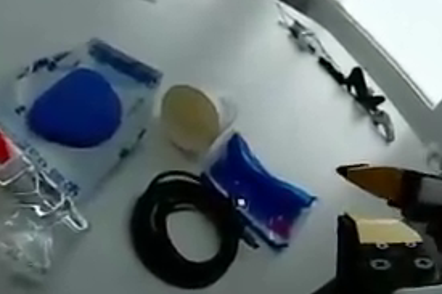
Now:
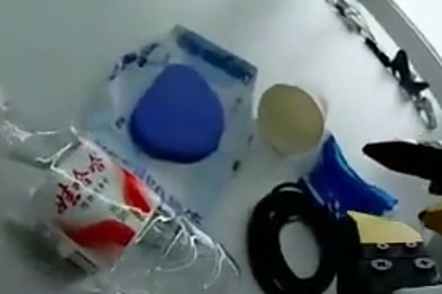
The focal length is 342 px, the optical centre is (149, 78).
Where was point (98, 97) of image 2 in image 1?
[6, 89]
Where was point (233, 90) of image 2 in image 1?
[136, 92]
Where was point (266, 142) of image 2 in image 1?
[165, 137]
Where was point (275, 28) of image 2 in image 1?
[206, 45]
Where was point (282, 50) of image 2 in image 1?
[208, 64]
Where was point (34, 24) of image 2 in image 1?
out of view
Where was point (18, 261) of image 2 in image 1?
out of view
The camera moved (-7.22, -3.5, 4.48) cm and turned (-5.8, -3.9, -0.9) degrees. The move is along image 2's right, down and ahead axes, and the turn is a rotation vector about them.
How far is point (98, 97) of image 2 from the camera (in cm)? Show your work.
In image 1: (6, 89)
Lens distortion: too large to triangulate
Estimated depth: about 25.8 cm
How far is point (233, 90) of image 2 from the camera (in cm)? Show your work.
In image 1: (136, 92)
Lens distortion: small
Without the rotation = (136, 92) rotated by (5.8, 3.9, 0.9) degrees = (159, 57)
Shift in x = 159 - 233 = -74 px
Pixels from centre = 159 - 149 = 10 px
Depth = (focal length * move right - pixels from centre * move ahead) / shift = (342 * (-7.22) - 10 * 4.48) / (-74) = (-2469.24 - 44.8) / (-74) = -2514.04 / (-74) = 34.0 cm
